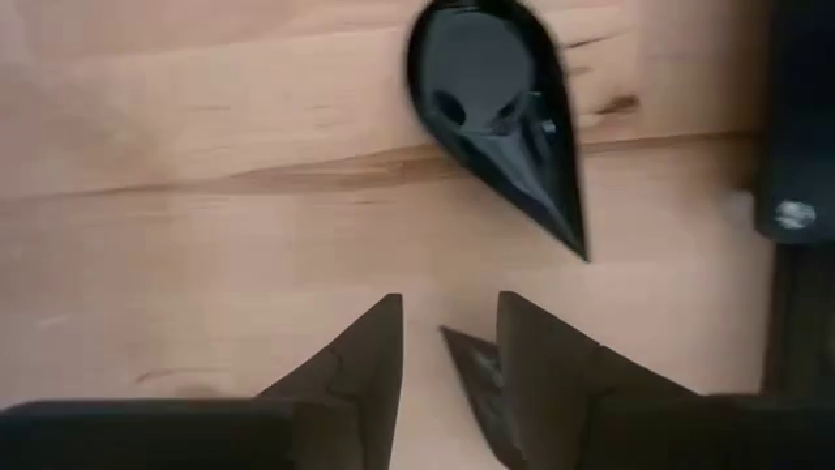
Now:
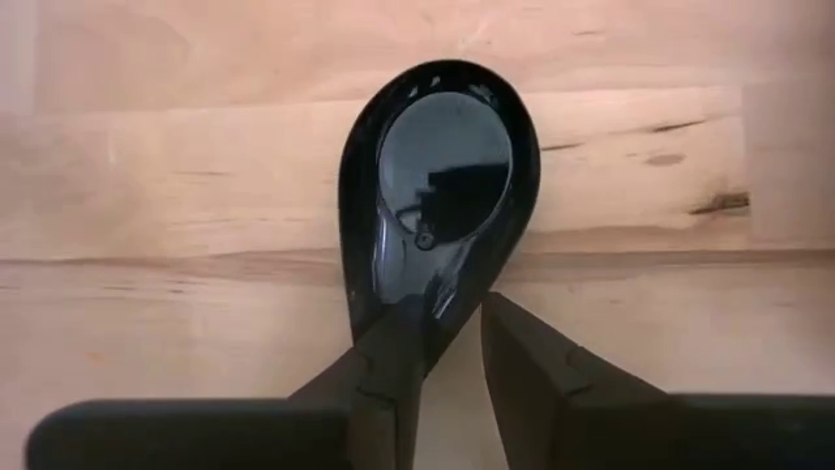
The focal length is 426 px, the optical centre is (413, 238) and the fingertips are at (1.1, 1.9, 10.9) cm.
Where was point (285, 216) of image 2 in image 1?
[286, 138]
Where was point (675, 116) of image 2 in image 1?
[585, 34]
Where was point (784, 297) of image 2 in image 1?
[664, 172]
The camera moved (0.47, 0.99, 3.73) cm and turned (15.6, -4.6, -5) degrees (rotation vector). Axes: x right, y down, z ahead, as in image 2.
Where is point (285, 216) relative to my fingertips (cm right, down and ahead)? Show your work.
In image 1: (286, 138)
Lens distortion: small
Without the rotation = (286, 138) rotated by (-15.6, 4.6, 5) degrees = (329, 248)
Disparity in x = 329 - 285 = 44 px
Pixels from centre = 329 - 413 = -84 px
Depth = (focal length * move right - pixels from centre * move ahead) / disparity = (426 * 0.47 - (-84) * 3.73) / 44 = (200.22 - (-313.32)) / 44 = 513.54 / 44 = 11.7 cm
Right of the camera = (x - centre x) * depth / focal length = (285 - 413) * 11.7 / 426 = -3.5 cm
Down from the camera = (y - centre y) * depth / focal length = (216 - 238) * 11.7 / 426 = -0.6 cm
From the fingertips = (right, down, depth) - fingertips = (-3.5, -0.6, 11.7) - (1.1, 1.9, 10.9) = (-4.6, -2.5, 0.8) cm
Is that point where the fingertips would close? no
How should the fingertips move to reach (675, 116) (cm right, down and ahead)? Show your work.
In image 1: (585, 34)
Lens distortion: small
Without the rotation = (585, 34) rotated by (-15.6, 4.6, 5) degrees = (622, 174)
Disparity in y = 174 - 116 = 58 px
Pixels from centre = 174 - 238 = -64 px
Depth = (focal length * move down - pixels from centre * move ahead) / disparity = (426 * 0.99 - (-64) * 3.73) / 58 = (421.74 - (-238.72)) / 58 = 660.46 / 58 = 11.4 cm
Right of the camera = (x - centre x) * depth / focal length = (675 - 413) * 11.4 / 426 = 7.0 cm
Down from the camera = (y - centre y) * depth / focal length = (116 - 238) * 11.4 / 426 = -3.3 cm
From the fingertips = (right, down, depth) - fingertips = (7.0, -3.3, 11.4) - (1.1, 1.9, 10.9) = (5.9, -5.2, 0.5) cm
Is that point where the fingertips would close? no
